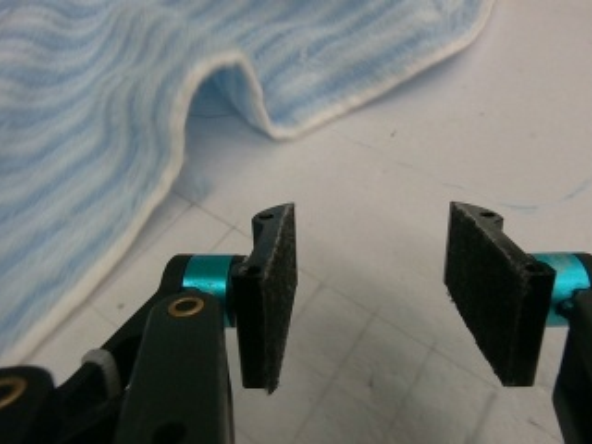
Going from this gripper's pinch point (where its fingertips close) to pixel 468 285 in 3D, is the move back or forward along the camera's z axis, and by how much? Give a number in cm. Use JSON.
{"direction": "back", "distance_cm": 2.5}

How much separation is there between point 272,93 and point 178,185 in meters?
0.062

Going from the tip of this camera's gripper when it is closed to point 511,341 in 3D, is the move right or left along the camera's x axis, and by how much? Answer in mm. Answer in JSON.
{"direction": "right", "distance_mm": 20}

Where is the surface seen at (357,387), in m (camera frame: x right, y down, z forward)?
(0.018, 0.046, 0.111)

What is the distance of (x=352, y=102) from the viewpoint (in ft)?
0.578

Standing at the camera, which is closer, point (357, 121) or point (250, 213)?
point (250, 213)

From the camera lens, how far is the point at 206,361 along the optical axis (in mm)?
57

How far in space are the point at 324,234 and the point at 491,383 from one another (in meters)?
0.068

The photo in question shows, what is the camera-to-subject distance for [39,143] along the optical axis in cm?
17.7

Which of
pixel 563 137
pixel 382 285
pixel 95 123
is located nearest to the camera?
pixel 382 285

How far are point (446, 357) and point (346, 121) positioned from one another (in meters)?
0.103

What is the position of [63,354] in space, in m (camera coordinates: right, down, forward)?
(-0.068, 0.039, 0.125)

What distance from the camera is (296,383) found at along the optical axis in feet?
0.374

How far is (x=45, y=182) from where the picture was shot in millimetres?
165

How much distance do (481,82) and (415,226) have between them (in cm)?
8.8

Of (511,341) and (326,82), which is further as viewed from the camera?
(326,82)

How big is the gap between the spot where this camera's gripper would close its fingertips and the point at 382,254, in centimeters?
2.5

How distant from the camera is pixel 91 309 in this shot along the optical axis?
0.131m

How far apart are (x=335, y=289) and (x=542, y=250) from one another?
0.234ft

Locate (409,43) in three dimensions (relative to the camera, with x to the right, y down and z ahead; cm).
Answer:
(5.7, -9.0, 19.7)

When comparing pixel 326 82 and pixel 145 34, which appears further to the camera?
pixel 145 34

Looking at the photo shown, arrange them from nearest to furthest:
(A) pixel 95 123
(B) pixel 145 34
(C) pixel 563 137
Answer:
(C) pixel 563 137, (A) pixel 95 123, (B) pixel 145 34

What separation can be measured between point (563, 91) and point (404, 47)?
7.6cm

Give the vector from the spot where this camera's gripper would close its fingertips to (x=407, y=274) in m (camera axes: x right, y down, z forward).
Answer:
(0.018, 0.011, 0.018)

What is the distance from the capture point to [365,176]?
152mm

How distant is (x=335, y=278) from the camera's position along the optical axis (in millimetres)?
130

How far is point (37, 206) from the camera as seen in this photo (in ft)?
0.519
